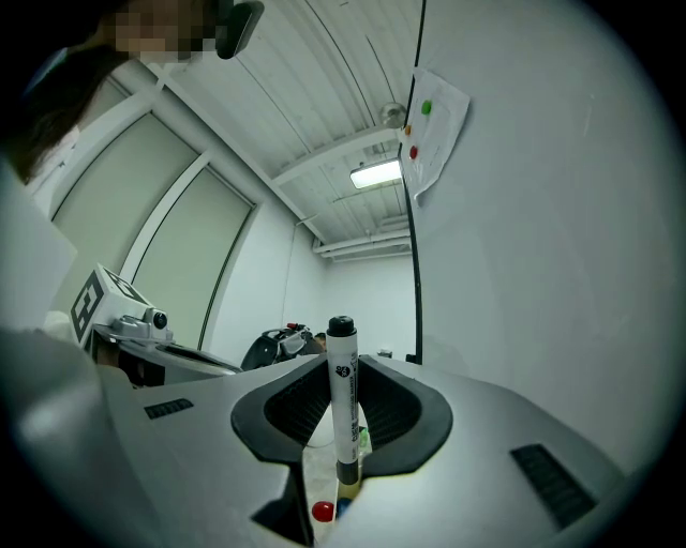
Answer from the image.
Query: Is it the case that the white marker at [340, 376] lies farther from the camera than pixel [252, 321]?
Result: no
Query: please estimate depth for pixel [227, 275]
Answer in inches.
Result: around 57.7 in
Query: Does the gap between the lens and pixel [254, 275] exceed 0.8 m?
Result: yes
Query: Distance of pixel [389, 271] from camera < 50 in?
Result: no
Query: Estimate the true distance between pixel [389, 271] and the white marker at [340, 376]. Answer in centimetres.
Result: around 264.2 cm
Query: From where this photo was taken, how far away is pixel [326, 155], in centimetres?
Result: around 142.4 cm
